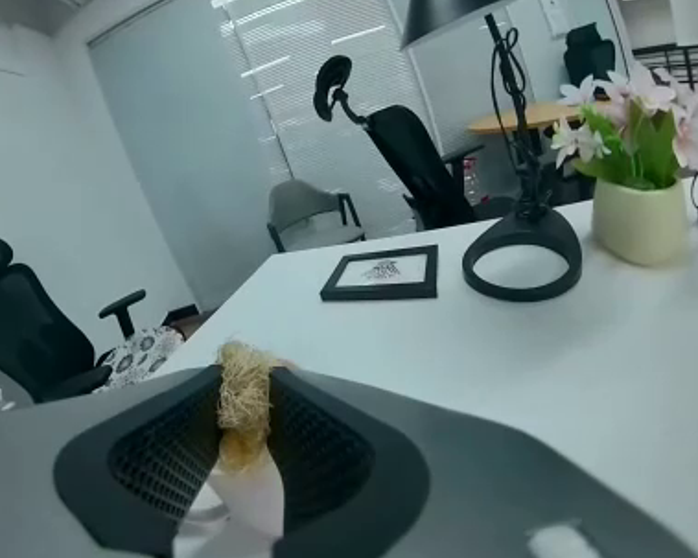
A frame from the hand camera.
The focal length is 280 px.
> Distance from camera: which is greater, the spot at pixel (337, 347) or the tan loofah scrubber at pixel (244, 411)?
Probably the spot at pixel (337, 347).
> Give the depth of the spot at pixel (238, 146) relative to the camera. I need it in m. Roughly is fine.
Roughly 1.59 m.
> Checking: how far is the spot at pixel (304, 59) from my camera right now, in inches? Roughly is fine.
The camera is 58 in from the spot at pixel (304, 59).
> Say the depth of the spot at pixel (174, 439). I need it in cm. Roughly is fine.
Its depth is about 7 cm.
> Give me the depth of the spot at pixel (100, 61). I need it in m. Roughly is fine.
Depth: 1.05 m.
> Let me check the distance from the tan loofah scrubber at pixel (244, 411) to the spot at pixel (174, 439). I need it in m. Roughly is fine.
Roughly 0.03 m.
